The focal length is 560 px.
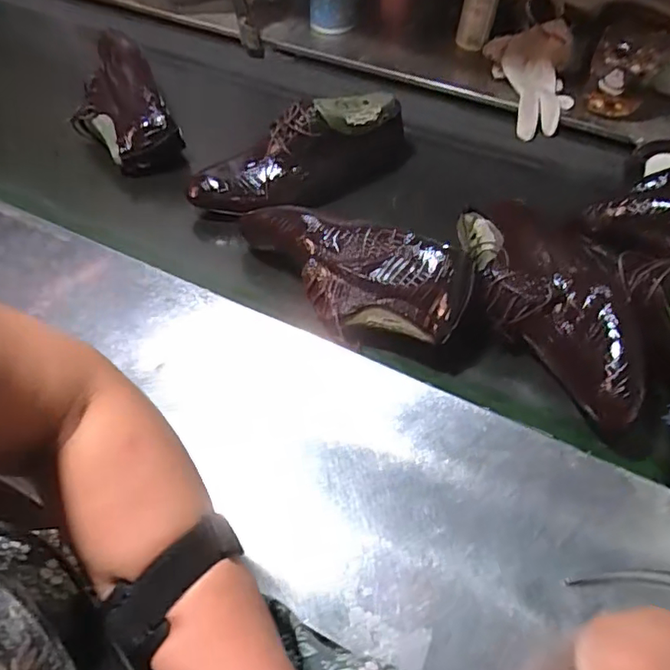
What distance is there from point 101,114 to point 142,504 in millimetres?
624

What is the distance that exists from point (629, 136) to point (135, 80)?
0.659 metres

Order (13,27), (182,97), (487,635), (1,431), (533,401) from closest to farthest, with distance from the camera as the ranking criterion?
1. (1,431)
2. (487,635)
3. (533,401)
4. (182,97)
5. (13,27)

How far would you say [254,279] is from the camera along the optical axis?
639 millimetres

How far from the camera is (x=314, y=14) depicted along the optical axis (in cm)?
91.4

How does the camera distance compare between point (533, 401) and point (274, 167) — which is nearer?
point (533, 401)

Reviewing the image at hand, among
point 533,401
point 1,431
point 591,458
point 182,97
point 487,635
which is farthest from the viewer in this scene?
point 182,97

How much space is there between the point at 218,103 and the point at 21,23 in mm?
413

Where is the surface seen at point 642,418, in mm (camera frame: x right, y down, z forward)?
(282, 76, 512)

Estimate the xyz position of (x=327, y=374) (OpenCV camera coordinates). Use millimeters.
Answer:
(-7, 36, 517)

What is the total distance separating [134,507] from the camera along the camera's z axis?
0.903 feet

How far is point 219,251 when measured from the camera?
2.304 feet

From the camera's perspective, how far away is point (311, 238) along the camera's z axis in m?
0.583

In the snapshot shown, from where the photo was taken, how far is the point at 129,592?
275 millimetres

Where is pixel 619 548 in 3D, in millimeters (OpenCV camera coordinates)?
(217, 163, 428)

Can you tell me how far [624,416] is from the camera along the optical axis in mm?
463

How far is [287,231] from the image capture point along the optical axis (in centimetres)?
60.6

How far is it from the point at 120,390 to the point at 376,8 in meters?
0.829

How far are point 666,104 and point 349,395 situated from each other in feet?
2.257

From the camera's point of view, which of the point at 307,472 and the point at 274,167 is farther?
the point at 274,167

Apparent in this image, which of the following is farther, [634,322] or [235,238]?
[235,238]

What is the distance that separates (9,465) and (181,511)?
86mm

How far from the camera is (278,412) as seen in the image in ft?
1.644
